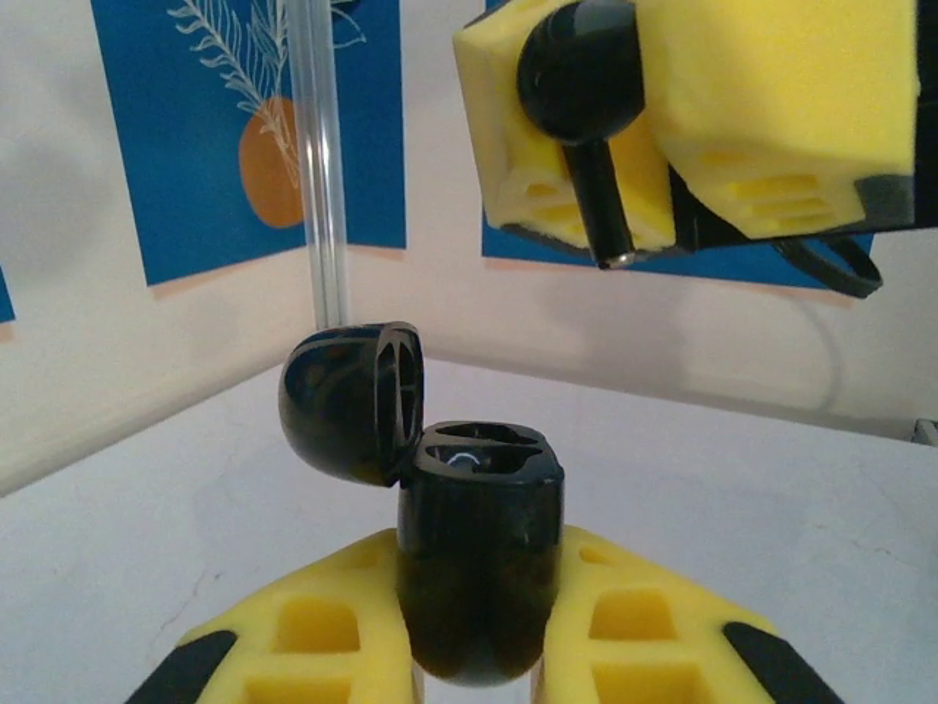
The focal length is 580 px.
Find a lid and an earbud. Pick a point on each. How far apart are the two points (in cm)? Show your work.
Lid: pixel (349, 380), depth ≈ 7.0 cm
Earbud: pixel (581, 91), depth ≈ 6.4 cm
Difference across the image ≈ 4.2 cm
Depth difference = 7.0 − 6.4 = 0.6 cm
Distance = √(difference across the image² + depth difference²) = √(4.2² + 0.6²) = 4.2 cm
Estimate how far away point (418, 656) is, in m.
0.07
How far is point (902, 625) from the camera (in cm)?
34.0
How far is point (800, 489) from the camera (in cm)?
47.1
